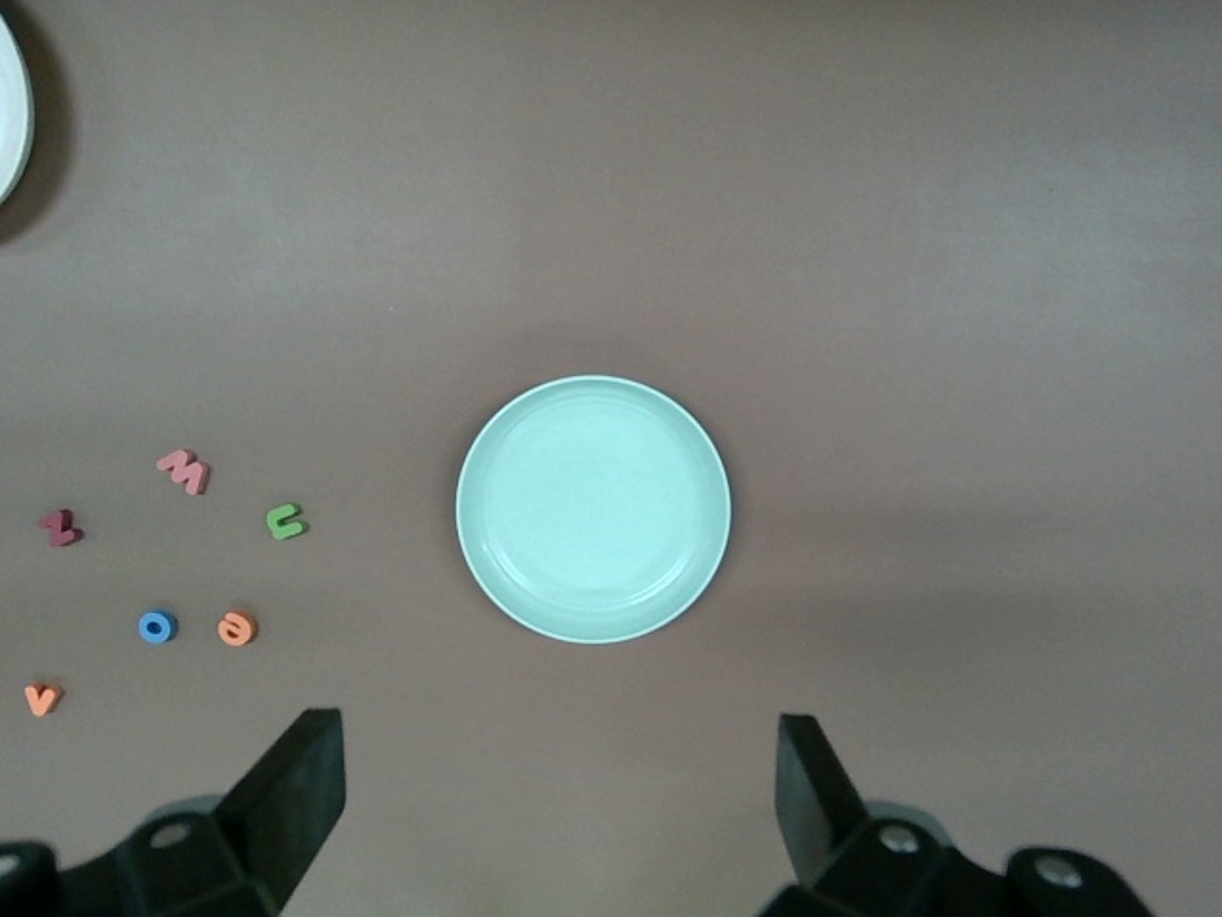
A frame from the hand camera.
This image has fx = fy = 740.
Question: Judging by the image, how wide do you think the mint-green plate located at <592, 482> is? In inches, please. Number only.
Answer: 7.8

Question: How far does the mint-green plate located at <592, 482> lie from the point of view of this shot? In inches, please. Number only.
Answer: 21.8

